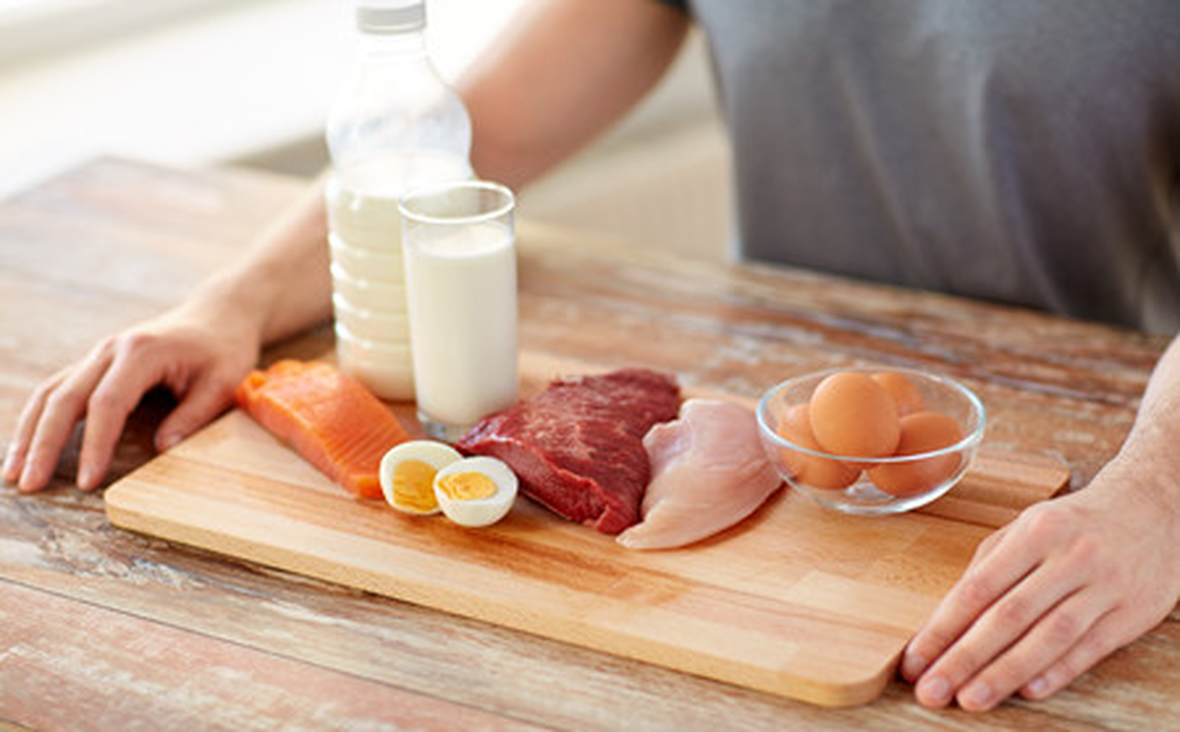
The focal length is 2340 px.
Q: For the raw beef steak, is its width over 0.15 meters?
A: No
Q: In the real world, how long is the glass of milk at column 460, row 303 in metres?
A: 0.14 meters
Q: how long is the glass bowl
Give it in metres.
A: 0.11 meters
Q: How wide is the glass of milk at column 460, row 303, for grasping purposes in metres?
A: 0.06 meters
